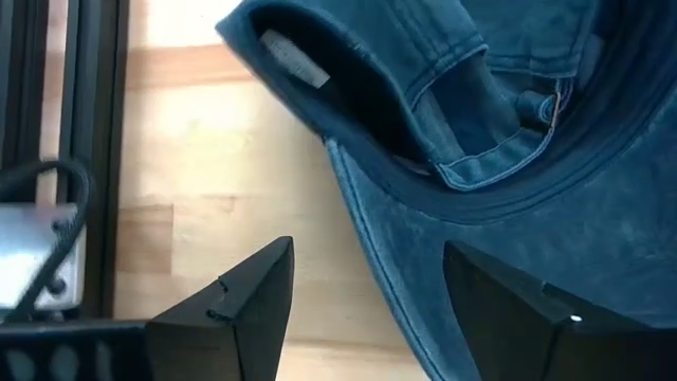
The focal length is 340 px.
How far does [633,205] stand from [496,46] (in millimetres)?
98

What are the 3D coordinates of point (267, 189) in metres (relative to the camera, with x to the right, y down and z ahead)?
(-0.040, -0.002, 0.185)

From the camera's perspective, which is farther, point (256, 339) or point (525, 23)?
point (525, 23)

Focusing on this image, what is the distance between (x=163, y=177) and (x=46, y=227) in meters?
0.060

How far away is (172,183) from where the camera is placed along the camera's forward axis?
0.193 metres

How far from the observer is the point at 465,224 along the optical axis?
0.516ft

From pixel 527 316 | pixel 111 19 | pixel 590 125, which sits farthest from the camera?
pixel 111 19

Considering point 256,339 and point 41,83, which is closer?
point 256,339

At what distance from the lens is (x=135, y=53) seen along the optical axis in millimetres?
201

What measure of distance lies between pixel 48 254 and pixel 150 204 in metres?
0.050

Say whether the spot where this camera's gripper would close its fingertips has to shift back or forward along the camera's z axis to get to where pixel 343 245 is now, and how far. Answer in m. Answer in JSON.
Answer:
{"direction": "forward", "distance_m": 0.068}

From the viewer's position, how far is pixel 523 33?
0.163 m

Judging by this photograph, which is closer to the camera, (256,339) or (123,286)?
(256,339)

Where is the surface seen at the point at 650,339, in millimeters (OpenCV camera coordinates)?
(40, 19, 44)

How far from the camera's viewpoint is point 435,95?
0.541 feet

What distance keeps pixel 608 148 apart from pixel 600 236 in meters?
0.041

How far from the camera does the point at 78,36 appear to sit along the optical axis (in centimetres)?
18.6

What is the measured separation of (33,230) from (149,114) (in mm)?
82

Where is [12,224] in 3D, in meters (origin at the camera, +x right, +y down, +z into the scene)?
(-0.165, 0.016, 0.170)

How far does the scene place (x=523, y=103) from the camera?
0.161 meters

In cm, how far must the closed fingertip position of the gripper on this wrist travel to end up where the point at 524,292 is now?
4.8

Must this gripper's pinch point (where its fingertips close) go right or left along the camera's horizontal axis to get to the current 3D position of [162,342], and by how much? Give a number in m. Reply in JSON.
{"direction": "left", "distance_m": 0.031}

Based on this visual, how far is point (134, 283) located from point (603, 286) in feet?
0.786

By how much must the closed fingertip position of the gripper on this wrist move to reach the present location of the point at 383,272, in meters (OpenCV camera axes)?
(0.004, 0.008, 0.010)

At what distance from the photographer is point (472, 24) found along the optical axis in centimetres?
15.4

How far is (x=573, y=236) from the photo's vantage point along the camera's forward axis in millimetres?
159

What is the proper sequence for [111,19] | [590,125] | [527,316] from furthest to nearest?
[111,19] → [590,125] → [527,316]
